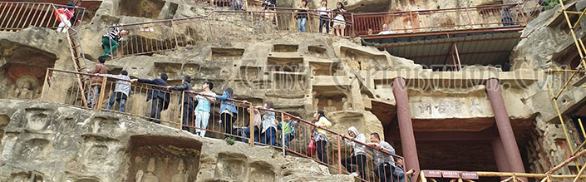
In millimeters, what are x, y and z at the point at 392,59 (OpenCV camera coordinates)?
(2973, -941, 16016)

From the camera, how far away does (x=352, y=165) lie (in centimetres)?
1005

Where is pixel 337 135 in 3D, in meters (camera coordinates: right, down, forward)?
(0.80, 0.79, 9.62)

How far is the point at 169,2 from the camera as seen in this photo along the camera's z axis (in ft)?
55.9

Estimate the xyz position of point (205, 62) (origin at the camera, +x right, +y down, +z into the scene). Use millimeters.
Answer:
(-2233, -723, 13750)

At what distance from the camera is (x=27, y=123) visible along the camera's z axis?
367 inches

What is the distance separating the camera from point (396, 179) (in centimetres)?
985

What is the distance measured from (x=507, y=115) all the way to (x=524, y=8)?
7.35m

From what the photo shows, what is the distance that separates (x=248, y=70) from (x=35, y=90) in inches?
230

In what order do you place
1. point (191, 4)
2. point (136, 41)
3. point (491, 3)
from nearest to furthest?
point (136, 41) → point (191, 4) → point (491, 3)

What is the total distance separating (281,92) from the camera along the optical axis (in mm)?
12977

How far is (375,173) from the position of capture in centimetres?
1009

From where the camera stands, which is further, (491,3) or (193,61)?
(491,3)

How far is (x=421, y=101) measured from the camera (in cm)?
1480

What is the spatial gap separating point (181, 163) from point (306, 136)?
2.49 m

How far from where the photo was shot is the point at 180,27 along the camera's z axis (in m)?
15.5

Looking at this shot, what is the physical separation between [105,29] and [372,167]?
893 cm

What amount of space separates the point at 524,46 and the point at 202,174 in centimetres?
1239

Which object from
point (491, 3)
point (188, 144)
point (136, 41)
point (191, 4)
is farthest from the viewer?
point (491, 3)

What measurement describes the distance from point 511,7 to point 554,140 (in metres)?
6.80

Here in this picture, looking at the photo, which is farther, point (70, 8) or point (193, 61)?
point (70, 8)

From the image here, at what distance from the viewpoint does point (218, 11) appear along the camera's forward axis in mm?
15727

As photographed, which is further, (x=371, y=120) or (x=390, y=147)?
(x=371, y=120)
